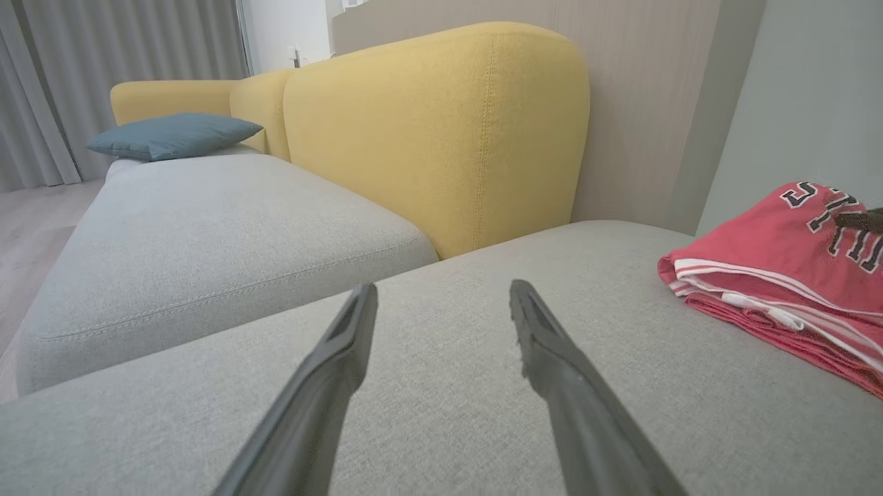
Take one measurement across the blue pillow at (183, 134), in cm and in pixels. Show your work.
Physical size ≈ 66.8 cm
Opposite edges: (86, 146), (261, 126)
Size in pixels = √((261 − 86)² + (146 − 126)²) = 176 px
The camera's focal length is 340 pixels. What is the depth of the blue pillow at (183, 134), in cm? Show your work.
Distance from the camera = focal length × physical size ÷ size in pixels = 340 × 66.8 ÷ 176 = 129.0 cm
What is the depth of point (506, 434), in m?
0.182
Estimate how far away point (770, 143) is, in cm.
65.6
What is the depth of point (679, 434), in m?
0.184
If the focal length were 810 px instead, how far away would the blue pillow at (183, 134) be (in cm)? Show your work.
Distance from the camera = focal length × physical size ÷ size in pixels = 810 × 66.8 ÷ 176 = 307.4 cm
